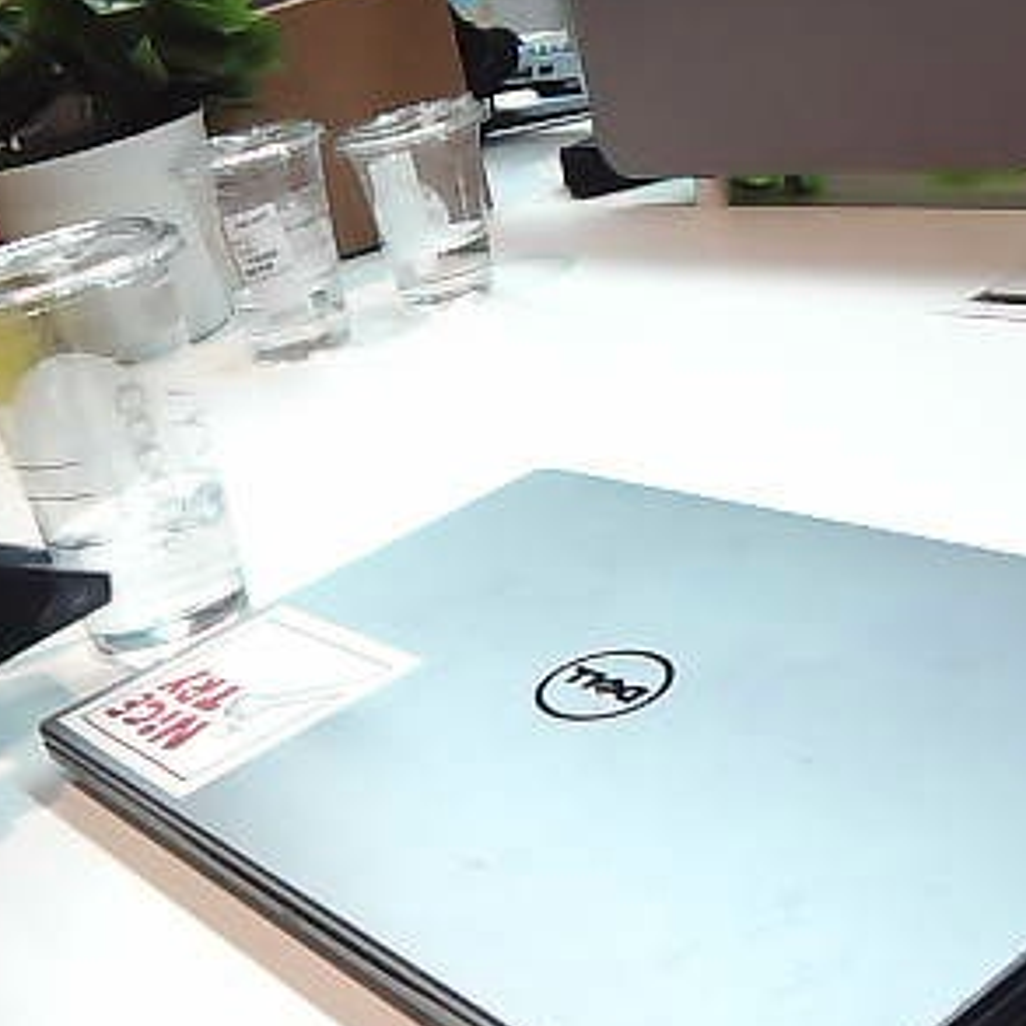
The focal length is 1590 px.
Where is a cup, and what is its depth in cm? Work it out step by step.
Position in the image: (418, 159)
Edge pixels: (403, 107), (459, 291)
Size in pixels = √((459 − 403)² + (291 − 107)²) = 192 px
Real size ≈ 11.0 cm
Distance from the camera = focal length × real size / size in pixels = 1590 × 11.0 / 192 = 91.1 cm
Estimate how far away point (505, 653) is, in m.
0.485
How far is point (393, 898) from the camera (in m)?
0.383
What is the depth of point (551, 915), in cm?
36.2
